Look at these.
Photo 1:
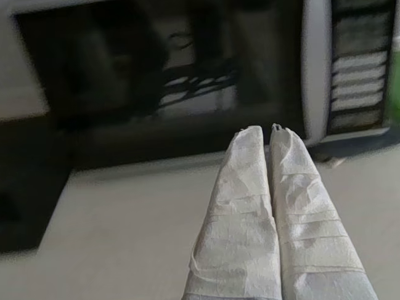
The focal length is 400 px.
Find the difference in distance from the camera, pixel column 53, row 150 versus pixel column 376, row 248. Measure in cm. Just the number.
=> 30.8
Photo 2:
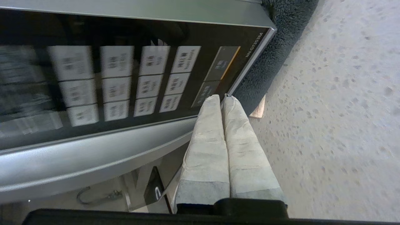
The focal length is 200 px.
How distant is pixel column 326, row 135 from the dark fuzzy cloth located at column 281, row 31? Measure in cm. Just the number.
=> 8.1
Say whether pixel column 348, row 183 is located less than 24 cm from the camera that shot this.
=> yes
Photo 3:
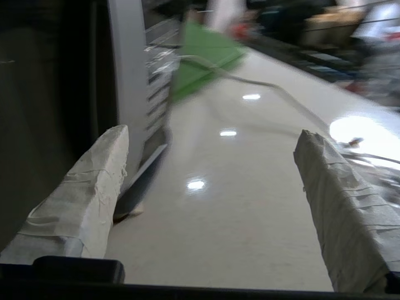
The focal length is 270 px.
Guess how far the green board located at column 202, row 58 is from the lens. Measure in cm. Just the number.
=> 61.4
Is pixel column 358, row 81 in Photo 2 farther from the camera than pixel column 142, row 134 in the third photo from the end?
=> no
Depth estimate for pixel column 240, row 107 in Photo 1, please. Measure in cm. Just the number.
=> 56.5
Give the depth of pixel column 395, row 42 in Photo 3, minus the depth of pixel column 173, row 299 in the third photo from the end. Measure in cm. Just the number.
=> 64.0
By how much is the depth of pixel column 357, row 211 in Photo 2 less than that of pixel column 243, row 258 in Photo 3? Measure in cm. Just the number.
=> 18.3
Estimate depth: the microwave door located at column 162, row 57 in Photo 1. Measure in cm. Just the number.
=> 52.5
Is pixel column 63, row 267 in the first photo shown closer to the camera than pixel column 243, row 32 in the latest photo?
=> yes
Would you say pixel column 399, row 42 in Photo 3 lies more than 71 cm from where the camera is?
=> yes
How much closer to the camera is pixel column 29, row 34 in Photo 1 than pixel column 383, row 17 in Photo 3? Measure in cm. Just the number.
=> 56.1
